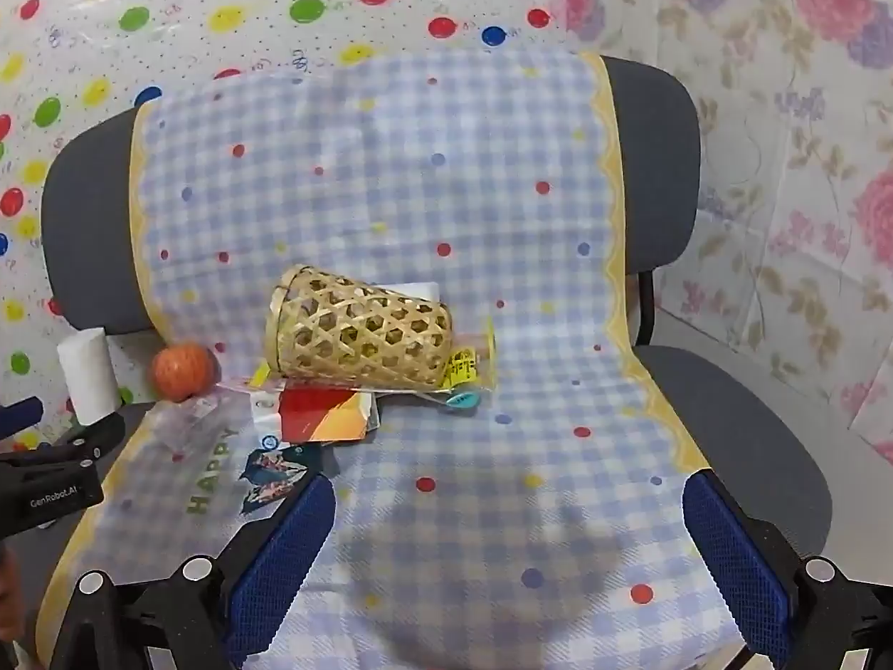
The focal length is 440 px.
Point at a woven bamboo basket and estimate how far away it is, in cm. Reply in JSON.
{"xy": [338, 330], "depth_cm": 30.2}
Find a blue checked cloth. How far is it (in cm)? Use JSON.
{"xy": [547, 577], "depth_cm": 25.3}
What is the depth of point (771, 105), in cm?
42.8
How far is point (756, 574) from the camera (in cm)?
6.6
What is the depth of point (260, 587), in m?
0.066
